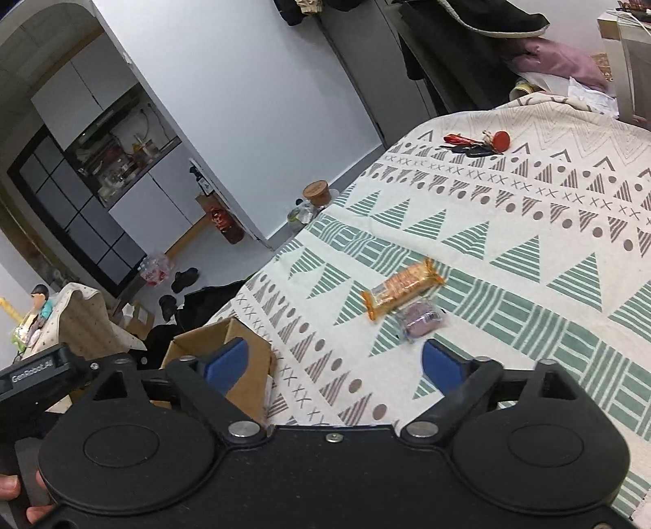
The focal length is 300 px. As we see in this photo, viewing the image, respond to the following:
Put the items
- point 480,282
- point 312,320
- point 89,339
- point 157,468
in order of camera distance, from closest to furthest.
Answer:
point 157,468 → point 480,282 → point 312,320 → point 89,339

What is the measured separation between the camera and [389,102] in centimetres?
143.0

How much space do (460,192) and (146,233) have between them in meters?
2.53

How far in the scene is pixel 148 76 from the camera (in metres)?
0.95

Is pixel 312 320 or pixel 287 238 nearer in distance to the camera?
pixel 312 320

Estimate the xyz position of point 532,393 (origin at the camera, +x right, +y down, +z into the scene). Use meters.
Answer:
(0.053, 0.033, 0.063)

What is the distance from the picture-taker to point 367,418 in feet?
0.94

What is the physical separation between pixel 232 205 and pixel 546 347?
1552 mm

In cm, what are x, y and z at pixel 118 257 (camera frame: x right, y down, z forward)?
(-219.9, -11.2, 253.3)

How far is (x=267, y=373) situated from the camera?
1.209 feet

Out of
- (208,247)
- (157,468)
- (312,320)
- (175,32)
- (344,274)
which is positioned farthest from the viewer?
(208,247)

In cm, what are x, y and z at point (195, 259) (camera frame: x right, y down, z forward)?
(-102.8, -6.6, 209.1)

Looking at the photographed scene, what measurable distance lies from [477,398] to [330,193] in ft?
5.05

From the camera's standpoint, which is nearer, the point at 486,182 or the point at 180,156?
the point at 486,182

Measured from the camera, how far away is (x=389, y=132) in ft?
5.32

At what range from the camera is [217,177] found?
133.2cm

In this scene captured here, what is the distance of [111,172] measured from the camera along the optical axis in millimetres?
2137

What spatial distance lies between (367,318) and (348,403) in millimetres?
120

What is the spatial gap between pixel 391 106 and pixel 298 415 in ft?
5.11

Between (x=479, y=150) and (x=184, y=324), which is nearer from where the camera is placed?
(x=479, y=150)

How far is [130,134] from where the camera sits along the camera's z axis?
2191mm

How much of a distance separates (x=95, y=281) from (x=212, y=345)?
301.0 cm

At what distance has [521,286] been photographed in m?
0.29
